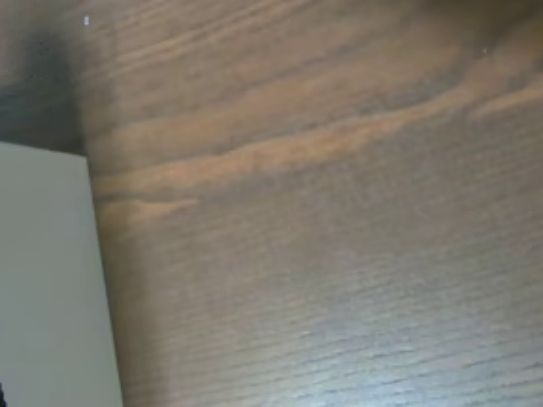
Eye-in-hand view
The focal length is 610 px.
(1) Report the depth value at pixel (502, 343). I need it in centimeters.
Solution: Roughly 25.8 cm
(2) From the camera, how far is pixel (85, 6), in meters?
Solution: Roughly 0.342 m
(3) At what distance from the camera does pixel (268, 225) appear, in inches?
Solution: Roughly 11.7 in
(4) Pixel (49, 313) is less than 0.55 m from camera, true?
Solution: Yes
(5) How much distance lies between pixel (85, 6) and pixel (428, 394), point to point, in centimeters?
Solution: Roughly 27.0 cm
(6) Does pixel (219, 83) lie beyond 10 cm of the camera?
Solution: Yes
